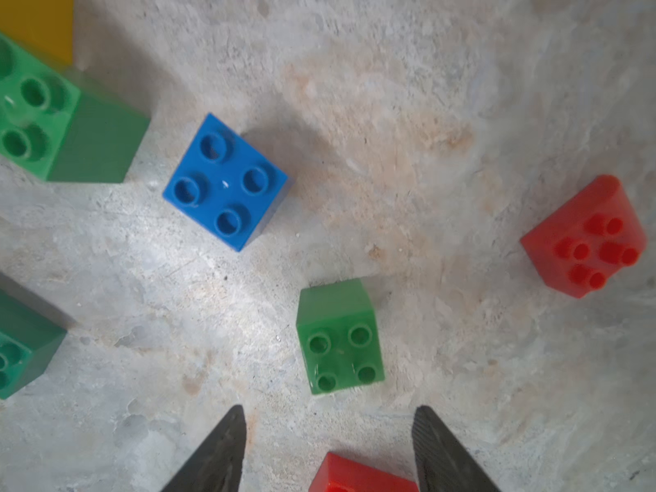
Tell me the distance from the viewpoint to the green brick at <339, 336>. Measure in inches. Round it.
4 inches
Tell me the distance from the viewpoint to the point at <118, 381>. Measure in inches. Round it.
6 inches
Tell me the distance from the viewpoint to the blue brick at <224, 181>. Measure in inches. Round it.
4 inches
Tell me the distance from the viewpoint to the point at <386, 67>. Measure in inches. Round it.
5 inches
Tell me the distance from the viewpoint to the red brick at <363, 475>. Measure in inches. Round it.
6 inches
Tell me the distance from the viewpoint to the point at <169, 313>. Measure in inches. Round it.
6 inches
